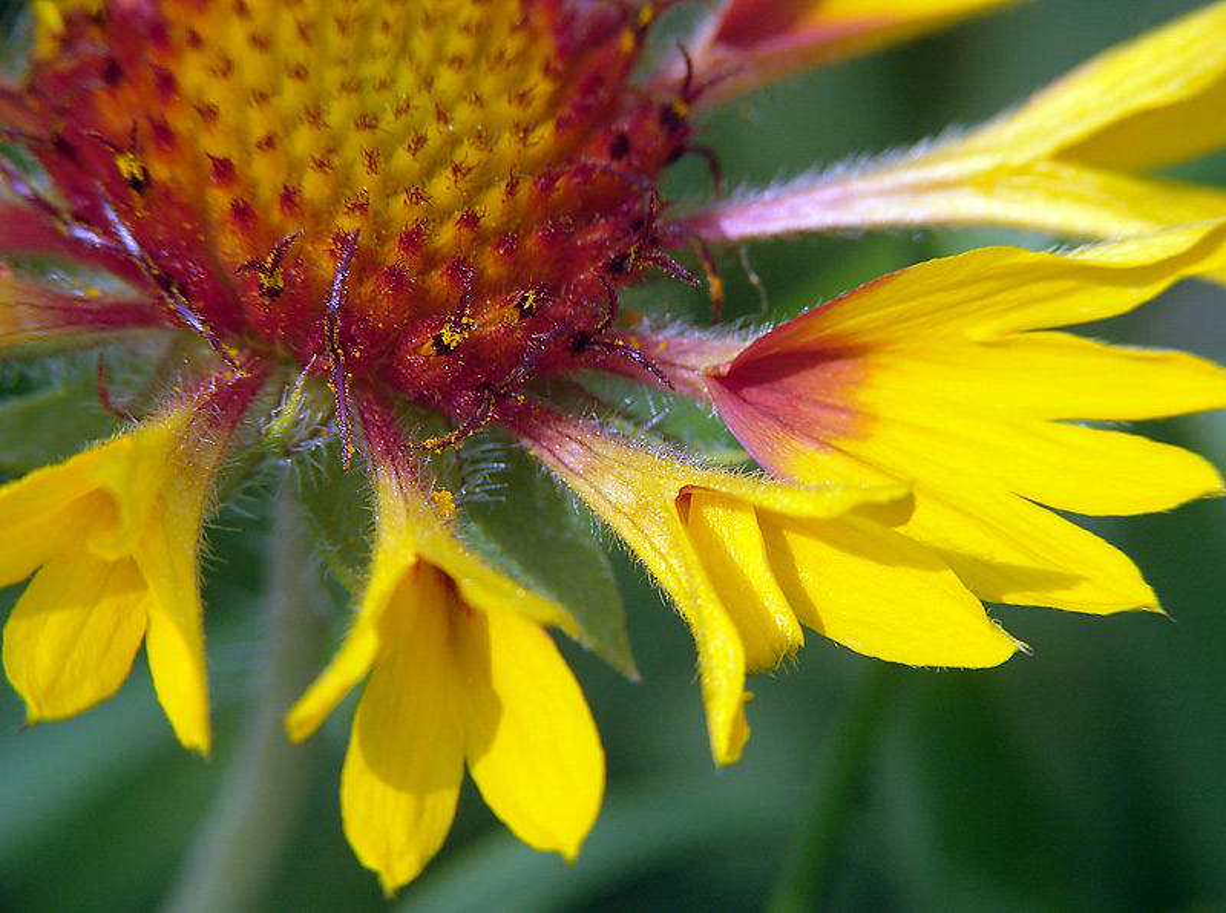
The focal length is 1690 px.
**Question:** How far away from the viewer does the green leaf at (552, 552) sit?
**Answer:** Maybe 6.4 centimetres.

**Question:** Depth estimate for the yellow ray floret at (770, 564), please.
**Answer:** 5.9 centimetres from the camera.

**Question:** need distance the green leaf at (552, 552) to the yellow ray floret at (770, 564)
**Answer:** Best guess: 0.9 centimetres.

